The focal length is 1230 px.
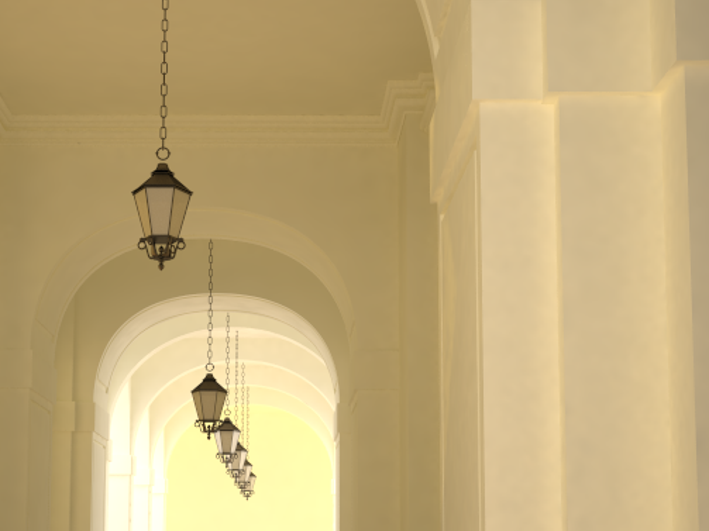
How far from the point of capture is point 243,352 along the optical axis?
27.2 m

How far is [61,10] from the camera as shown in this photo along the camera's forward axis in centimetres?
1130

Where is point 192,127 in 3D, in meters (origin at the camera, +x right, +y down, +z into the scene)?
(-1.80, -1.51, 13.92)

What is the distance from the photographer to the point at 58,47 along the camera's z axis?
39.6 feet

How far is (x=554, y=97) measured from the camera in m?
5.16

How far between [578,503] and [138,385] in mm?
22879

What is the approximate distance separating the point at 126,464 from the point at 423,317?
1531 cm

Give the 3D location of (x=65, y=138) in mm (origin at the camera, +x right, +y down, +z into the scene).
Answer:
(-3220, -1400, 13867)

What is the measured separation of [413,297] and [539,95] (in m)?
7.58

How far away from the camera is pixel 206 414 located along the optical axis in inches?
632

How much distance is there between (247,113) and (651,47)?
9057 mm

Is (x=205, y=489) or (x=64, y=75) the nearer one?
(x=64, y=75)

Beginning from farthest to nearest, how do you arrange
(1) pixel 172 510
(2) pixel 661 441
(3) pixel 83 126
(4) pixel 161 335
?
1. (1) pixel 172 510
2. (4) pixel 161 335
3. (3) pixel 83 126
4. (2) pixel 661 441

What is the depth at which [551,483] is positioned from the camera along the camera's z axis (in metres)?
4.86

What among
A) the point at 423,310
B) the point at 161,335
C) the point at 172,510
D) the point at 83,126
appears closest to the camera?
the point at 423,310

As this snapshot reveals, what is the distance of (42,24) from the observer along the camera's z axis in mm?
11566

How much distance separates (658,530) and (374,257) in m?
9.20

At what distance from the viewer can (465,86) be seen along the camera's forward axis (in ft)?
17.6

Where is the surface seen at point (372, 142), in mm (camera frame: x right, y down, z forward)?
(193, -1339, 14091)

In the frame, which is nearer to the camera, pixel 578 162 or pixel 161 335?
pixel 578 162

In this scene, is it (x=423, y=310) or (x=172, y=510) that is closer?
(x=423, y=310)

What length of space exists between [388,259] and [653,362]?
8973 millimetres

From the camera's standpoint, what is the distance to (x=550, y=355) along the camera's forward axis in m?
4.99
